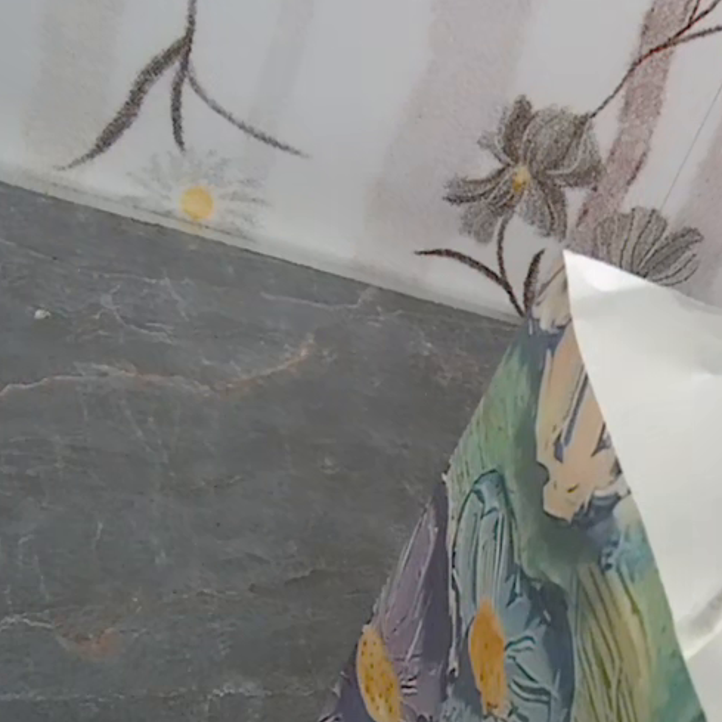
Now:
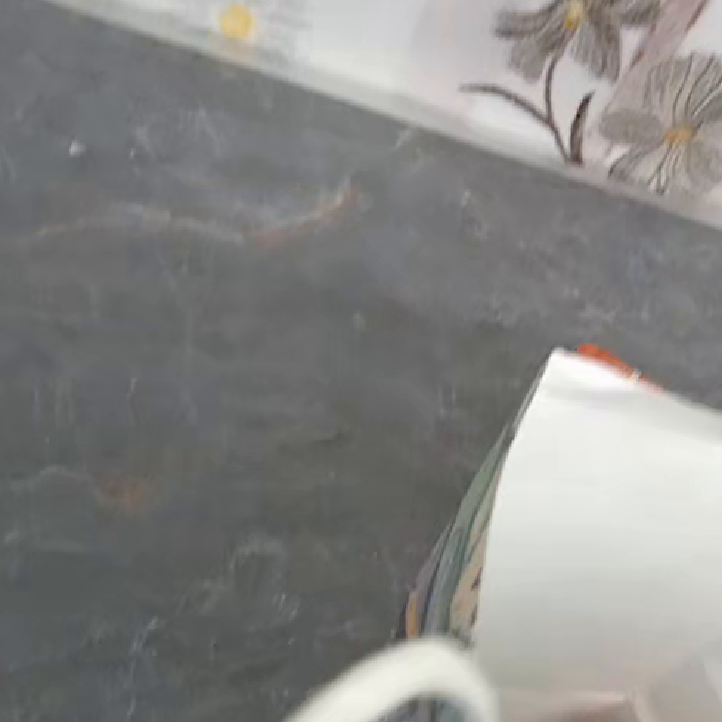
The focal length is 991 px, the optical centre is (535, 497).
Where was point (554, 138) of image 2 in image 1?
[508, 293]
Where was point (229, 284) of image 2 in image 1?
[196, 433]
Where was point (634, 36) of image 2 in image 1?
[578, 195]
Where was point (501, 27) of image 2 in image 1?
[452, 194]
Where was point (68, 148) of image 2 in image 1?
[33, 313]
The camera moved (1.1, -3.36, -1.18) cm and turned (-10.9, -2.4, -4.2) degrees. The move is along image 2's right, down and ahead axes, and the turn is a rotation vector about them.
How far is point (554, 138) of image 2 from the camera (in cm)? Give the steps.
Same point in image 1: (508, 293)
Lens distortion: small, but non-square pixels can throw off triangulation
Estimated depth ≈ 66.3 cm
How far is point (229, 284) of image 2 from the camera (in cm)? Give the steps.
Same point in image 1: (196, 433)
Lens distortion: small, but non-square pixels can throw off triangulation
Estimated depth ≈ 48.4 cm
